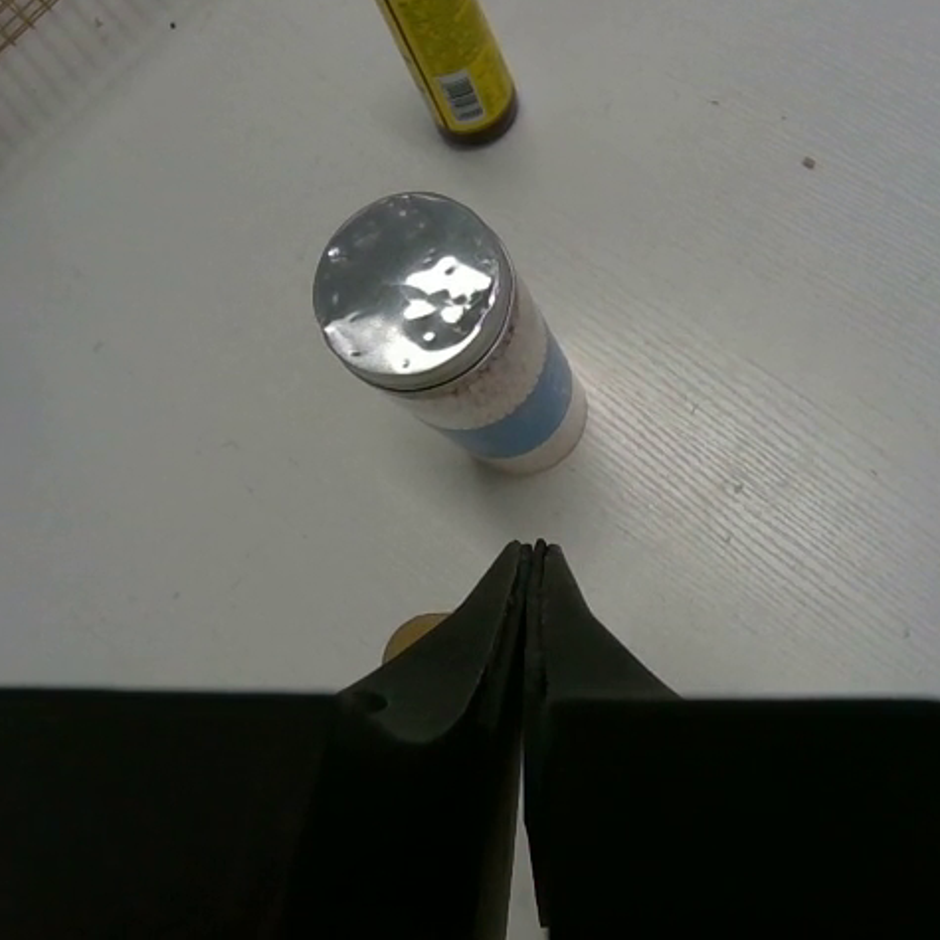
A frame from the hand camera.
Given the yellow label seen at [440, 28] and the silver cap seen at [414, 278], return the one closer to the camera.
silver cap
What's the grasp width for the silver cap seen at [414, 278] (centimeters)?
5.6
